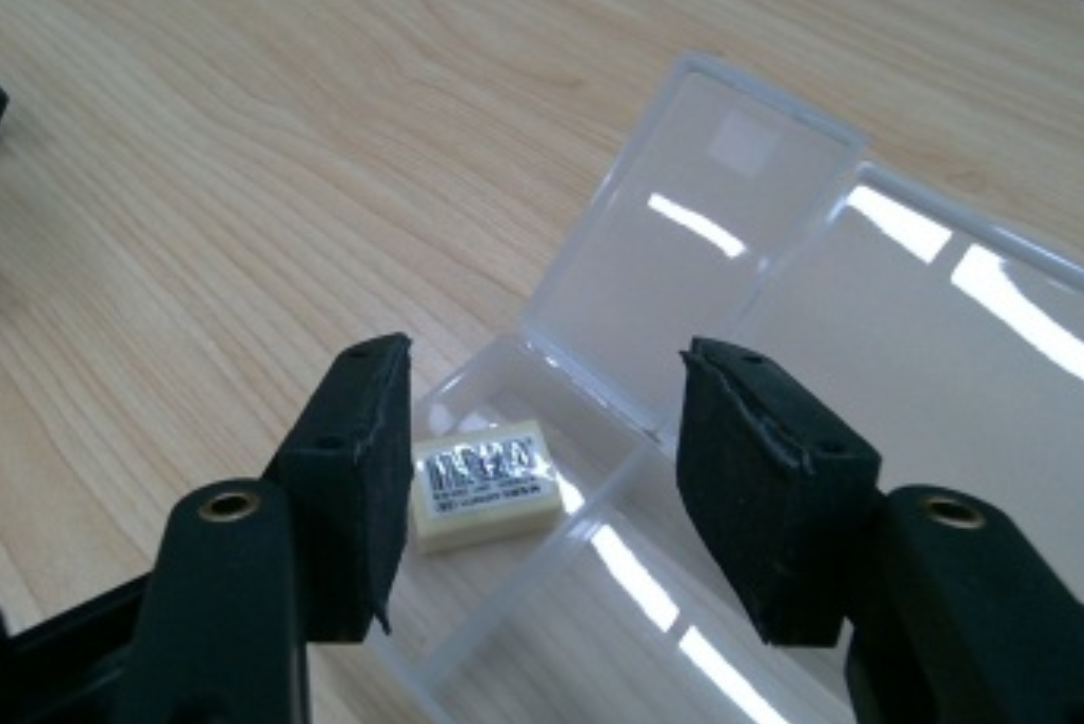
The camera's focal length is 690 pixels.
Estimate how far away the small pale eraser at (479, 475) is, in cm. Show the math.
Actual span: about 2.5 cm
Edge pixels: (471, 434), (493, 540)
Span in the image = sqrt((493 - 471)^2 + (540 - 434)^2) = 108 px
Distance = focal length * actual span / span in the image = 690 * 2.5 / 108 = 16.0 cm
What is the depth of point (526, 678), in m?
0.138
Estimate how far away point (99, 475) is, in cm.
16.1
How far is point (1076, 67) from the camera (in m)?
0.285
